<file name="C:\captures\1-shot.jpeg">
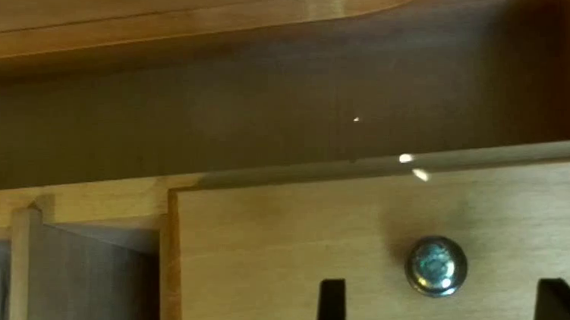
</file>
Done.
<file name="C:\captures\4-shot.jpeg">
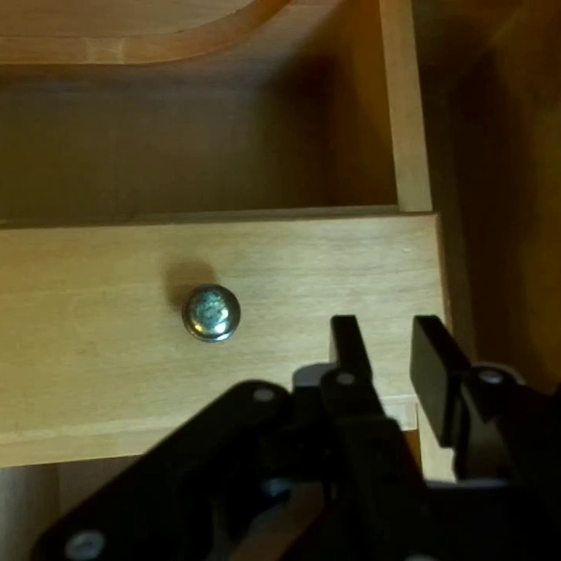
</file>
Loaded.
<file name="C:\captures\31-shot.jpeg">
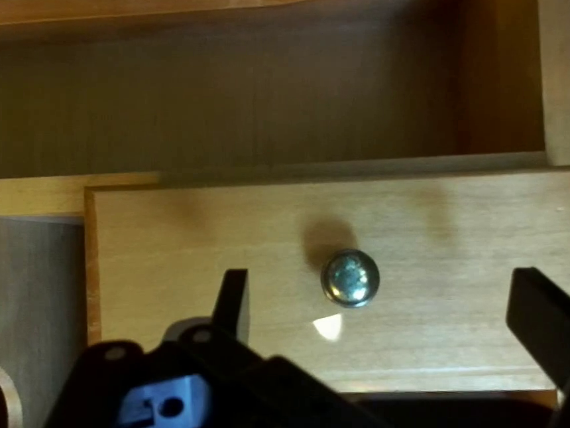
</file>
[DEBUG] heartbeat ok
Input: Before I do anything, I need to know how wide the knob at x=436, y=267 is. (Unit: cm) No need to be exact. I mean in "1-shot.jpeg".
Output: 2 cm
